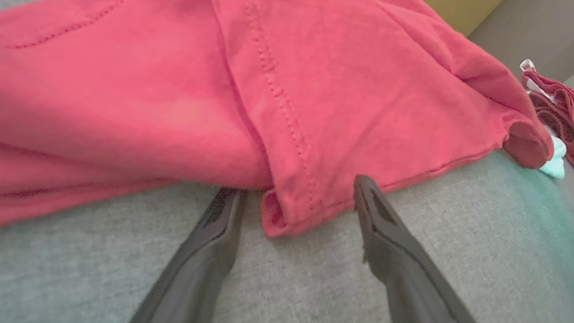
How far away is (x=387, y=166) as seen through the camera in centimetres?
14.2

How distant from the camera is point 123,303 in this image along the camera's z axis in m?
0.072

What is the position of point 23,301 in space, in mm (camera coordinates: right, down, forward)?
(-56, 30, 64)

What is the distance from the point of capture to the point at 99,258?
74 millimetres

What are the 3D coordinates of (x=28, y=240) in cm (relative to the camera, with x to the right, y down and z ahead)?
(-5.9, 1.8, 6.9)

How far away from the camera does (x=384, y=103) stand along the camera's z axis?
0.149m

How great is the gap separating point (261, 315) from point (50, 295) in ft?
0.172

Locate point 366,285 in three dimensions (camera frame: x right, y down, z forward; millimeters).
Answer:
(31, 48, 115)

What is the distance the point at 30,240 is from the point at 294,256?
7.3cm

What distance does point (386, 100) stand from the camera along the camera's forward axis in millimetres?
150

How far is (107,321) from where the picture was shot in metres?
0.069

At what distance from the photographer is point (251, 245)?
0.098 meters

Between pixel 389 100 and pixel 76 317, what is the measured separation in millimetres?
145

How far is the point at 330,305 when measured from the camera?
103 mm

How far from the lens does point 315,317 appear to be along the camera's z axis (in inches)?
3.85

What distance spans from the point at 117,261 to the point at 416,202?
139mm
